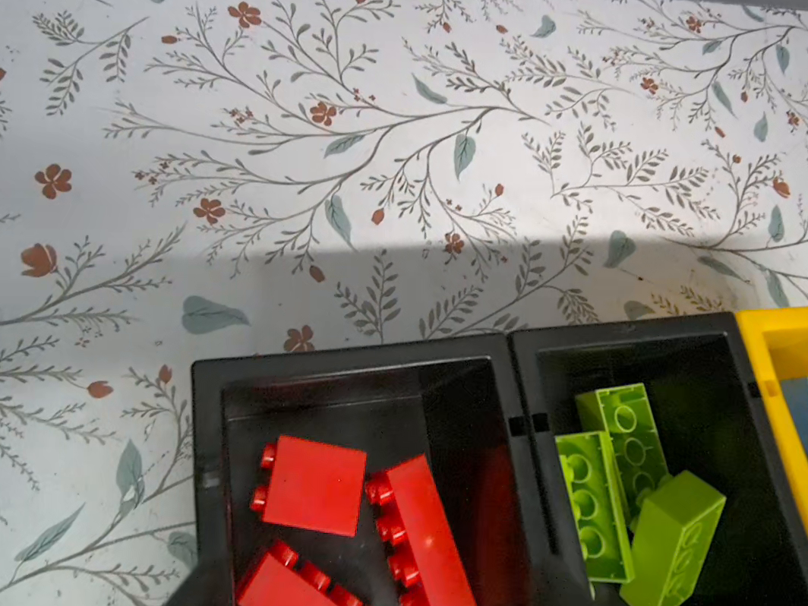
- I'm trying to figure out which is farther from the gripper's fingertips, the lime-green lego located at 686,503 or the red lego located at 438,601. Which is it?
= lime-green lego
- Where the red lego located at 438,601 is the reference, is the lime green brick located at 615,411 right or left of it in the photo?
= right
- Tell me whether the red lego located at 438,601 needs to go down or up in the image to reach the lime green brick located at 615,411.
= up
